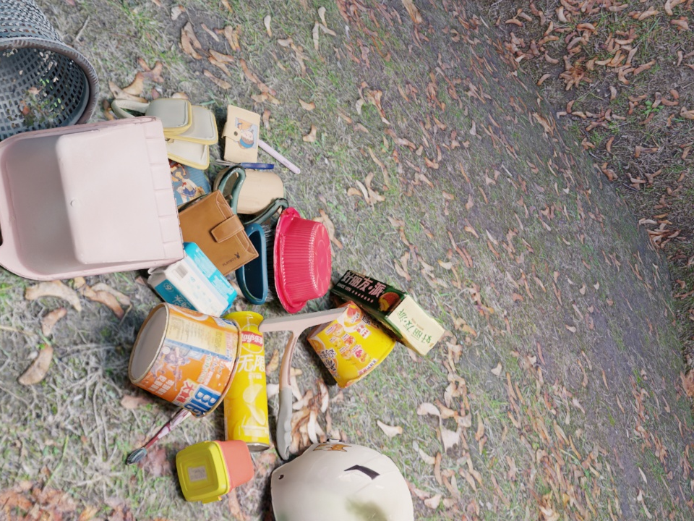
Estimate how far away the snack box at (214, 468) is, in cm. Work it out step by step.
Edge pixels: (176, 470), (254, 470)
Real size ≈ 11.0 cm
Size in the image = 254 - 176 = 78 px
Focal length ≈ 660 px
Distance = focal length · real size / size in the image = 660 · 11.0 / 78 = 93.1 cm
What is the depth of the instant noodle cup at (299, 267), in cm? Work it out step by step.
Edge pixels: (292, 207), (292, 313)
Real size ≈ 19.2 cm
Size in the image = 313 - 207 = 106 px
Distance = focal length · real size / size in the image = 660 · 19.2 / 106 = 119.5 cm
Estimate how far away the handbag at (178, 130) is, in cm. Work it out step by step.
Edge pixels: (111, 103), (216, 142)
Real size ≈ 18.7 cm
Size in the image = √((216 - 111)² + (142 - 103)²) = 112 px
Distance = focal length · real size / size in the image = 660 · 18.7 / 112 = 110.2 cm
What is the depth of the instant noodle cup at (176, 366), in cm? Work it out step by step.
Edge pixels: (134, 343), (234, 374)
Real size ≈ 15.0 cm
Size in the image = √((234 - 134)² + (374 - 343)²) = 105 px
Distance = focal length · real size / size in the image = 660 · 15.0 / 105 = 94.3 cm
